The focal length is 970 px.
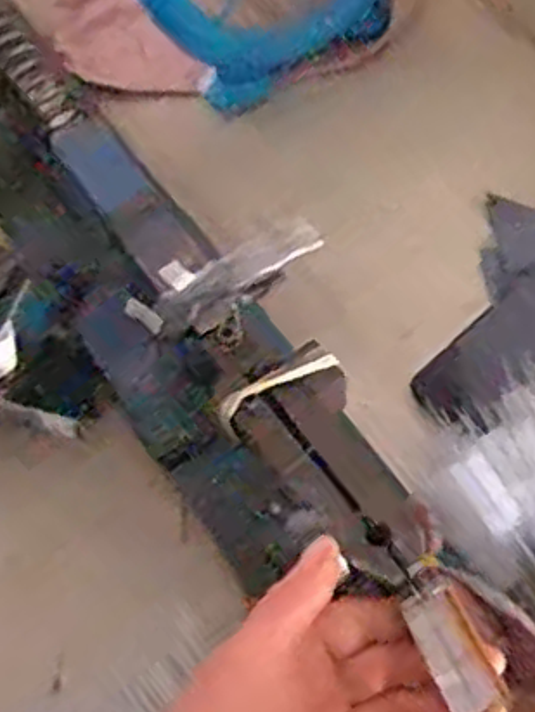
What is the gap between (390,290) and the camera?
65.3 centimetres

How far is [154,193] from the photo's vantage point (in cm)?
61.5

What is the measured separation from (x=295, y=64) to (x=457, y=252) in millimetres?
208

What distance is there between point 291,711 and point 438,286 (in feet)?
1.228

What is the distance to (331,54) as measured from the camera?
0.759 meters

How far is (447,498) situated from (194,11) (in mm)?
403

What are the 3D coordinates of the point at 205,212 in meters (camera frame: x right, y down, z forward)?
(-0.043, -0.102, 0.695)

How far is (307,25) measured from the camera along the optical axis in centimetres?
73.5

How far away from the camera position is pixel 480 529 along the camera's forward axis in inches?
19.06

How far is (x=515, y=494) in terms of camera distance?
474mm

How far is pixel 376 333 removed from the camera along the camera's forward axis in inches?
24.91

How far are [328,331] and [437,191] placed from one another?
0.151 metres

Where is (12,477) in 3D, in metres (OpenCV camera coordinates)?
(-0.153, 0.073, 0.591)

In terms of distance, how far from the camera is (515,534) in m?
0.477

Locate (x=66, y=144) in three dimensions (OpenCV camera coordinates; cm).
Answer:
(-11.9, -12.5, 58.9)

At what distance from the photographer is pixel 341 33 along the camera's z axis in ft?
2.456

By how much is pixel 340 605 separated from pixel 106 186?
12.90 inches
